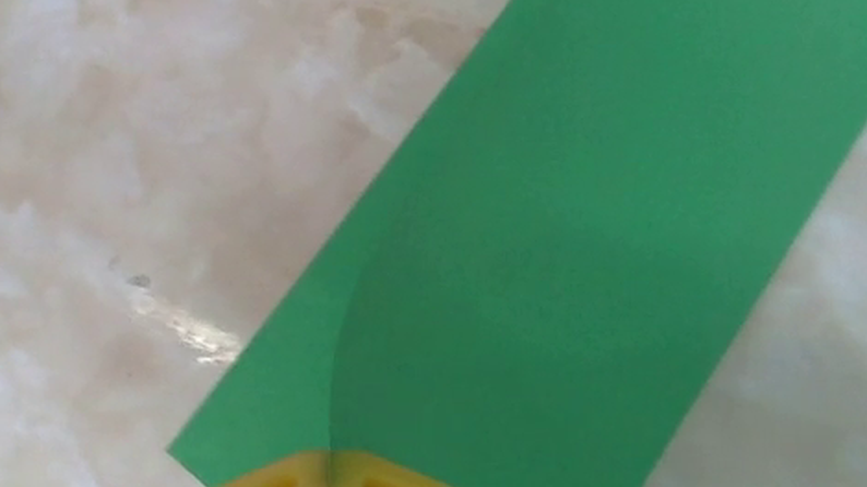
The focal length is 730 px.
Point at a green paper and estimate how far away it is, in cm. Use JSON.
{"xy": [559, 288], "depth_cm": 18.1}
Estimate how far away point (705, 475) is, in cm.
16.3
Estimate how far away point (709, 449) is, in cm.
16.5
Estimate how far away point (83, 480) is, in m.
0.183
